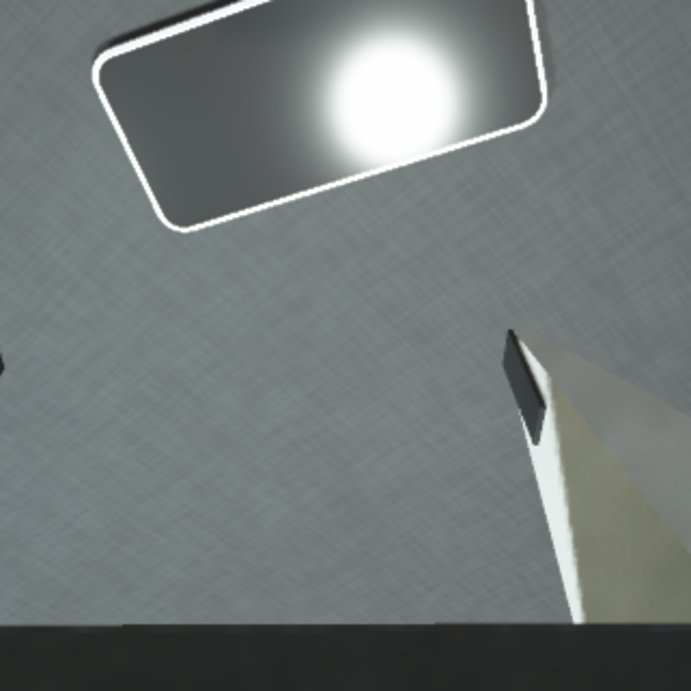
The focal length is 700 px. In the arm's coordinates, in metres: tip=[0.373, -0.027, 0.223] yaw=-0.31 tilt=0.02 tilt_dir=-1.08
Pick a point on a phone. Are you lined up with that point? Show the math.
Phone: at (332, 76)
Going straight down, the gripper lands at: (279, 86)
Offset right in the image ≈ 0.018 m
Offset up in the image ≈ 0.003 m
Image right, in the arm's axes = (cos(yaw), sin(yaw)) = (cos(-0.31), sin(-0.31)) = (0.952, -0.305)
Image up, in the arm's axes = (-sin(yaw), cos(yaw)) = (0.305, 0.952)
Move = offset right × image right + offset up × image up = 0.018 × (0.952, -0.305) + 0.003 × (0.305, 0.952) = (0.018, -0.003) m
Goal = tip + move = (0.373, -0.027) + (0.018, -0.003) = (0.391, -0.030) m
Distance to move = √(0.018² + (-0.003)²) = 0.018 m
Lined up (within 0.02 m)? 0.018 < 0.02, so yes
